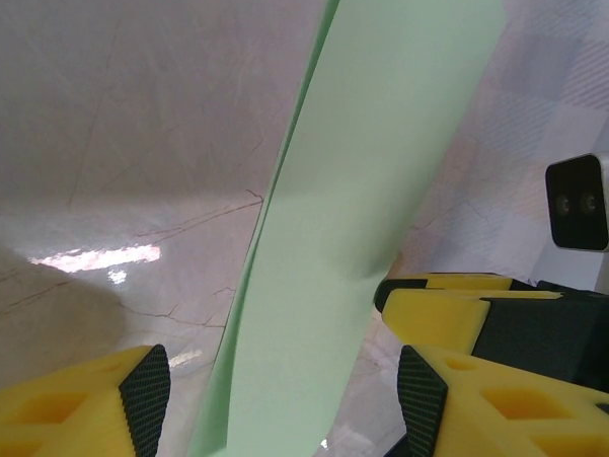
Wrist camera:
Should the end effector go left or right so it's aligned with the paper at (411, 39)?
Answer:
Relative to the end effector, the paper at (411, 39) falls on the right.
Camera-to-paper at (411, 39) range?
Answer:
Relative to the camera, the paper at (411, 39) sits at a depth of 13.1 cm.
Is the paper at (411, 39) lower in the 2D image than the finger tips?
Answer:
No.
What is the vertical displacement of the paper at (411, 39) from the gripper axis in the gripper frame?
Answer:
The tool-frame vertical offset from the gripper line to the paper at (411, 39) comes out to 6.7 cm up.
